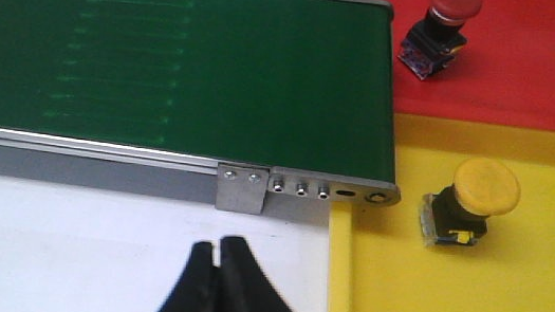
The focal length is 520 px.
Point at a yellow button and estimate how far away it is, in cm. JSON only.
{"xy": [486, 186], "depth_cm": 31.0}
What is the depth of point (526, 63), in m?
0.452
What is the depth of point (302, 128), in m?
0.337
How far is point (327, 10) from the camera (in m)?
0.390
